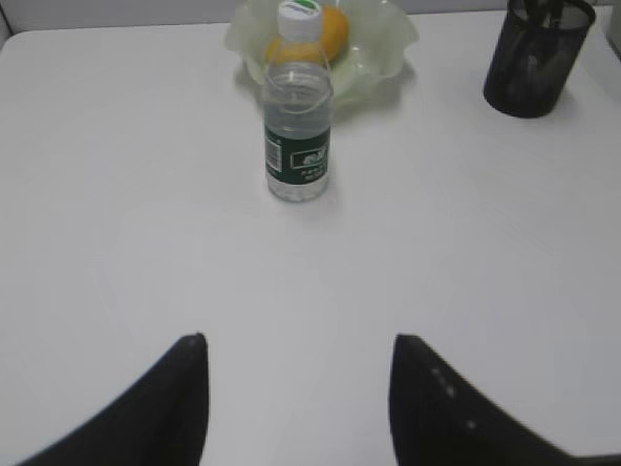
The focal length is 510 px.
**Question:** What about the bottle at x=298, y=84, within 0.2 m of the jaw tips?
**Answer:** No

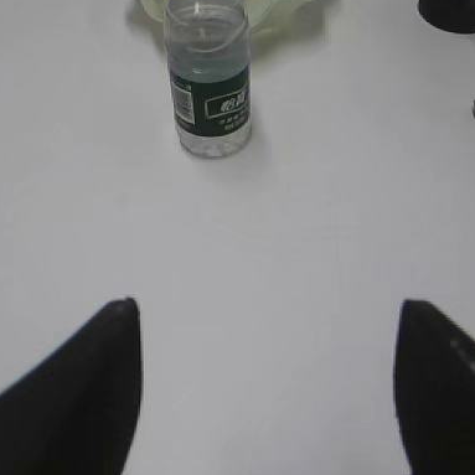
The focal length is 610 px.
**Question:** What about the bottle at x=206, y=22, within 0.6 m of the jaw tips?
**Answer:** Yes

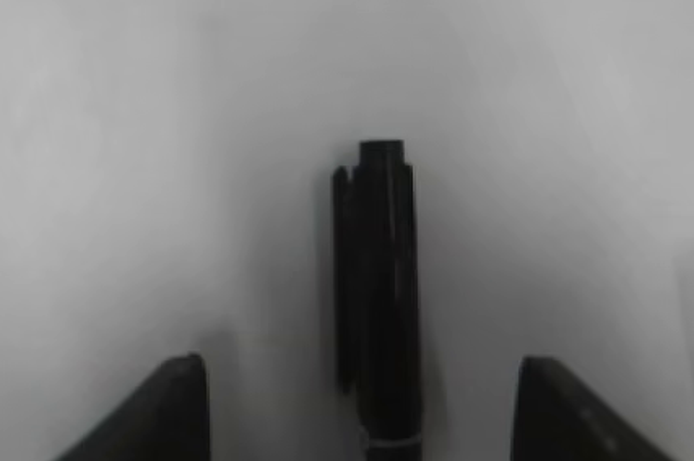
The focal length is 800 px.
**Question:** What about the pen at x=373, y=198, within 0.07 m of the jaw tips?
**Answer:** Yes

